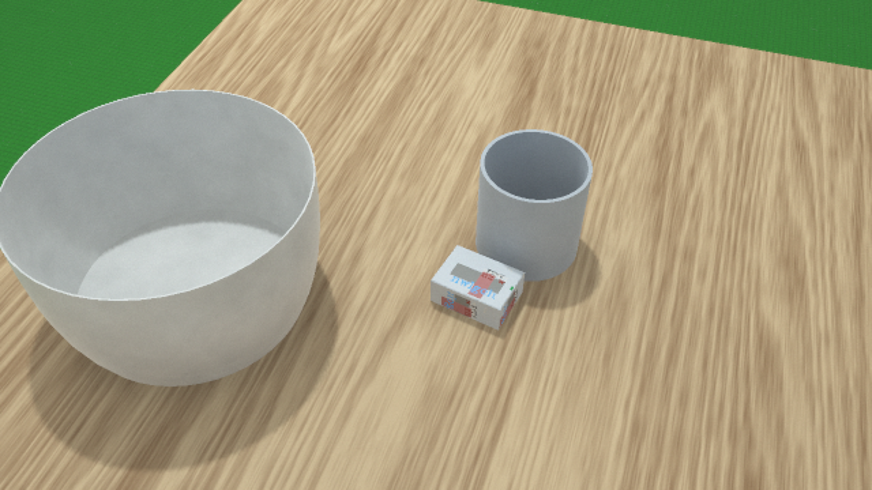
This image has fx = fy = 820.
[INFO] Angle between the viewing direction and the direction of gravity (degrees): 44 deg
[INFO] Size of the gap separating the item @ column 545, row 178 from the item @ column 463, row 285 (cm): 1.0 cm
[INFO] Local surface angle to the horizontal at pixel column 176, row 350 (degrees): 84 deg
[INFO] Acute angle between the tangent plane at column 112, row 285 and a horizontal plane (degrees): 0 deg
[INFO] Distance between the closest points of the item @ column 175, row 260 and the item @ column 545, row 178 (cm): 14.4 cm
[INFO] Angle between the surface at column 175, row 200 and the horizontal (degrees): 71 deg
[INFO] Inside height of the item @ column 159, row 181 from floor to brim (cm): 13.1 cm
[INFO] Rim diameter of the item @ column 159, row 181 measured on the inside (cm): 24.6 cm
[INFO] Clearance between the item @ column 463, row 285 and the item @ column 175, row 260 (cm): 10.2 cm
